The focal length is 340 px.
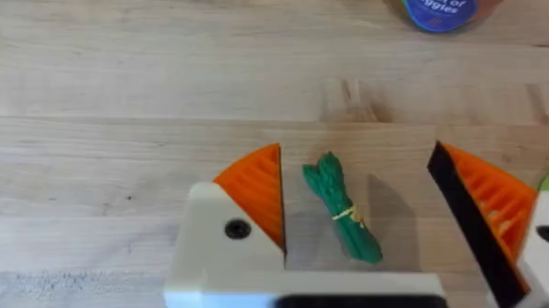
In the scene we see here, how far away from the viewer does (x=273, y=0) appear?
243 millimetres

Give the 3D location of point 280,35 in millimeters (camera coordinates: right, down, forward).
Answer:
(5, -83, 236)

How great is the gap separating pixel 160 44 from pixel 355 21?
0.138m

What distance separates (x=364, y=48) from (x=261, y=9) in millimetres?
78

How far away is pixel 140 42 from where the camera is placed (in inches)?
8.95

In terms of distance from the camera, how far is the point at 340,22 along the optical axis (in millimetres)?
242

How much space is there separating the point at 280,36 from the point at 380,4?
8.1cm

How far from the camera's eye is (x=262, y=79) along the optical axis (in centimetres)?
22.6

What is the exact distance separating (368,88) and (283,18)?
77 millimetres

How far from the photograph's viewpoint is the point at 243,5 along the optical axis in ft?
0.789

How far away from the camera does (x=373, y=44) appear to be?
239 millimetres

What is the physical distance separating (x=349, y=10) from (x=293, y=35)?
0.156 feet

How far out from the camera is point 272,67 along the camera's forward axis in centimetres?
22.9

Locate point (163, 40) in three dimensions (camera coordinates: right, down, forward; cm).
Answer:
(-7.5, -7.7, 22.9)

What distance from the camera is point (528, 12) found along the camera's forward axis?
0.256 metres

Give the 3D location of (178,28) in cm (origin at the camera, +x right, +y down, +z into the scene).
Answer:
(-6.6, -8.6, 23.2)

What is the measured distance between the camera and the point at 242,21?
237 millimetres
